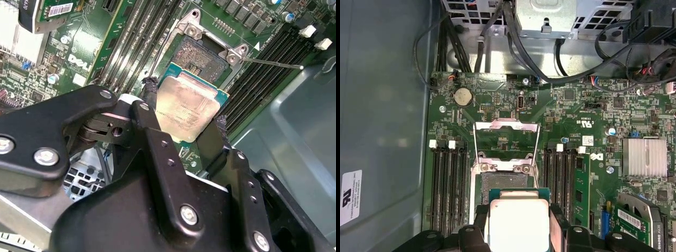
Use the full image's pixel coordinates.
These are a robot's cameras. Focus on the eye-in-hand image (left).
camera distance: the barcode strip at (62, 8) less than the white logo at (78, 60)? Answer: yes
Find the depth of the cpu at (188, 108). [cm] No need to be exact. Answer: 14 cm
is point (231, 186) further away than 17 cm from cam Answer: no
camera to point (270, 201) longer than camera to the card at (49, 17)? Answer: no
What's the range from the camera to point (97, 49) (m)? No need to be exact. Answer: 0.21 m
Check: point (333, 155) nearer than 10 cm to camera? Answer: no
